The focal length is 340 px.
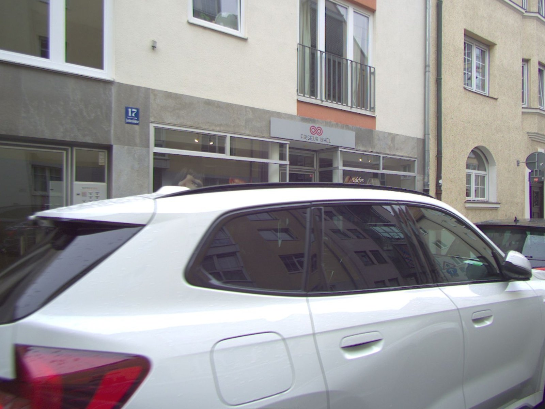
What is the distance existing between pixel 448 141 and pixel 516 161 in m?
4.09

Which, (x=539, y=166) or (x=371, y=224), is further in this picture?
(x=539, y=166)

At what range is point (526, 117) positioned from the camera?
1165 centimetres

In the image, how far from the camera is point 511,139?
37.3 ft

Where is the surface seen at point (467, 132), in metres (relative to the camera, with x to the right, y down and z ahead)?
(5.81, -2.02, 9.94)

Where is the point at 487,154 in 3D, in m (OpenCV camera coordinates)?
(6.84, -1.51, 10.65)

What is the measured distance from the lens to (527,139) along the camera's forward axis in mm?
11970

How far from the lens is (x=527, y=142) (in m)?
12.0

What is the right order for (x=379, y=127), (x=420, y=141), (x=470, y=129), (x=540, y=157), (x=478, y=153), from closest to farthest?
(x=379, y=127)
(x=420, y=141)
(x=470, y=129)
(x=478, y=153)
(x=540, y=157)

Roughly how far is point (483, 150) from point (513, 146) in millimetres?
1694

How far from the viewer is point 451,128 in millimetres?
9487

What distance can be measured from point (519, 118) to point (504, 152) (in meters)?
1.55

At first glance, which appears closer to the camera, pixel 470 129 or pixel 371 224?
pixel 371 224

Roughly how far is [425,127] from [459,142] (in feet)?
5.86

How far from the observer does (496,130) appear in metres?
10.9

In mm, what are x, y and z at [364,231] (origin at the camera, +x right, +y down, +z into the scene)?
(476, 132, 1688)

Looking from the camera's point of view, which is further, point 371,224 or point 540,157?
point 540,157

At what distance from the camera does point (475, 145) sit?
34.6 feet

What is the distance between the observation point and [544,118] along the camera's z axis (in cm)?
1233

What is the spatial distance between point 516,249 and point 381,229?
0.98 metres

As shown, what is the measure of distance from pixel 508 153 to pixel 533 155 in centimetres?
71

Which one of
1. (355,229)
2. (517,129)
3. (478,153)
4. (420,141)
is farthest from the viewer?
(517,129)

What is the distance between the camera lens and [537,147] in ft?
40.3
